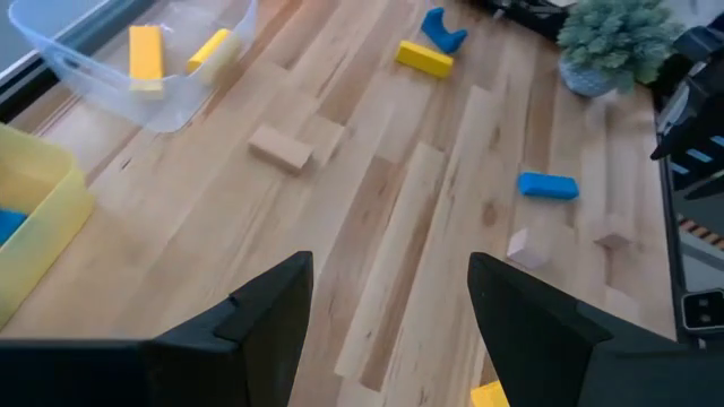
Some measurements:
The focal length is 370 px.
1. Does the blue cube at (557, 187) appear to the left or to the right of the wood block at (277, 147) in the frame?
right
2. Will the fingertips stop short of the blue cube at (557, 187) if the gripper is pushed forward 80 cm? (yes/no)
No
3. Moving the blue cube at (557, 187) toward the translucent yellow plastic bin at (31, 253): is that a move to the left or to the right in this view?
left
